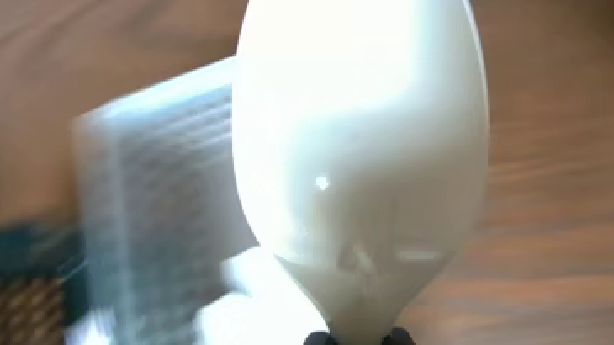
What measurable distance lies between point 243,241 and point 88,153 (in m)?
0.16

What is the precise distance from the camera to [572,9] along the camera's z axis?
1.001 ft

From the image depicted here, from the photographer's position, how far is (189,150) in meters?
0.39

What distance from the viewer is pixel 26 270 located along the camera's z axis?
463 millimetres

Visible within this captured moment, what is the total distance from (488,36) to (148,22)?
0.26 meters

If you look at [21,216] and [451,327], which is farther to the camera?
[21,216]

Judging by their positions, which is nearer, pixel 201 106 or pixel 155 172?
pixel 201 106

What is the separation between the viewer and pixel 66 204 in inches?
17.82

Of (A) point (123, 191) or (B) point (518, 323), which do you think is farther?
(A) point (123, 191)

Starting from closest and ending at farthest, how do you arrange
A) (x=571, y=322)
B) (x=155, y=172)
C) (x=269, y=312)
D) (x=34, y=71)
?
(x=571, y=322) < (x=269, y=312) < (x=155, y=172) < (x=34, y=71)

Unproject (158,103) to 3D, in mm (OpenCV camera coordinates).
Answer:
(-81, -38, 308)

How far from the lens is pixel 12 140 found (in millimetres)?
490

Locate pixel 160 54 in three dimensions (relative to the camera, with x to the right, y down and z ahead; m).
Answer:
(-0.112, -0.091, 0.431)

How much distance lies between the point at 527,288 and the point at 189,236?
0.737ft

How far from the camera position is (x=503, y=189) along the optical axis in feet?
1.01

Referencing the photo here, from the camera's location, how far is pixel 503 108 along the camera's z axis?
1.034 feet

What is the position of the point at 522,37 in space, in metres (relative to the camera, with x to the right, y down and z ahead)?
(0.128, -0.080, 0.315)

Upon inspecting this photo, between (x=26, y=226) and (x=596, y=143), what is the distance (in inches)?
17.16

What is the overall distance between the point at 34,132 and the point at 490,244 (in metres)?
0.38

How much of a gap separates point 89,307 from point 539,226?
327 millimetres

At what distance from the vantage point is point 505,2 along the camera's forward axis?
0.32 metres

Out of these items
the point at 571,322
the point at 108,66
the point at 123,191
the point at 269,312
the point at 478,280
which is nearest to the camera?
the point at 571,322

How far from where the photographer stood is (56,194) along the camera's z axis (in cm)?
46.0
